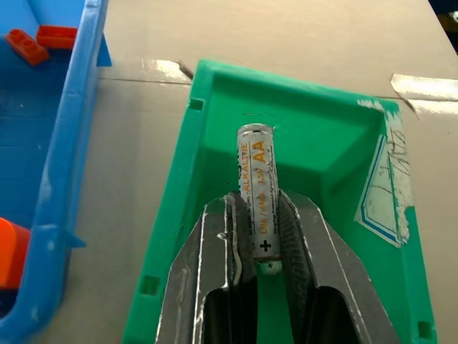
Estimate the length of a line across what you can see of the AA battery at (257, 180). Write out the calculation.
Physical size ≈ 5.2 cm
Endpoints: (252, 123), (267, 273)
Apparent size = √((267 − 252)² + (273 − 123)²) = 151 px
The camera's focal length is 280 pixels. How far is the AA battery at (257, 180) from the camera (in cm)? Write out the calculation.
Depth = focal length × physical size / apparent size = 280 × 5.2 / 151 = 9.6 cm
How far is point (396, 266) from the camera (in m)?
0.125
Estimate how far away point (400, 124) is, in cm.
15.8
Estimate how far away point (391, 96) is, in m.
0.291
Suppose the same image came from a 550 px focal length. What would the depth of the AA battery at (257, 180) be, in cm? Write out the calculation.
Depth = focal length × physical size / apparent size = 550 × 5.2 / 151 = 18.9 cm
